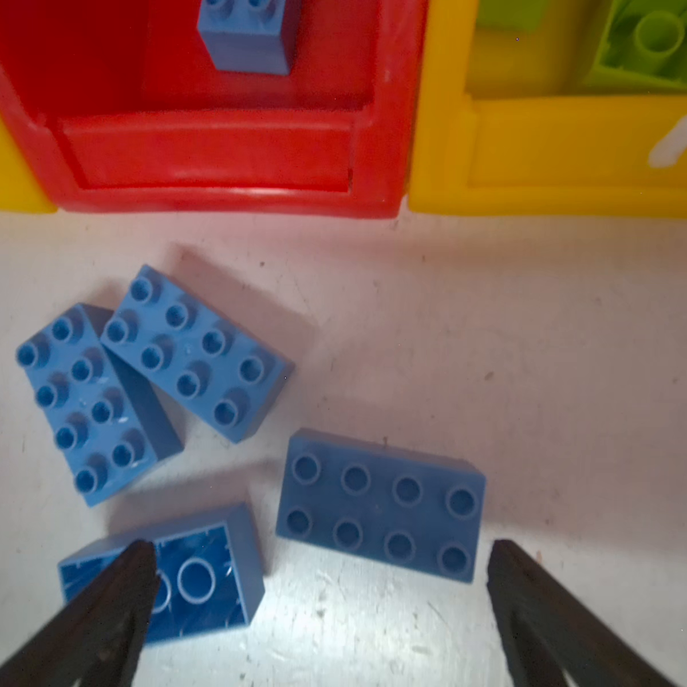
Operator: If the image is revealed gradually from the bottom up, which of the blue lego at 245,30 or the studs-up blue brick at 382,504 appears first?
Robot: The studs-up blue brick
Operator: Someone behind the camera has a finger on the studs-up blue brick at 382,504. Should I tell them to slide it right or left to reach the blue lego at 245,30?
Robot: Left
Operator: Approaching the blue lego at 245,30 to sweep it apart from the studs-up blue brick at 382,504: come at it from the right or left, in camera terms?
Robot: Right
Operator: Does hugging the left side of the frame give more or less clearance from the yellow bin at 520,146 than hugging the right side?
Robot: More
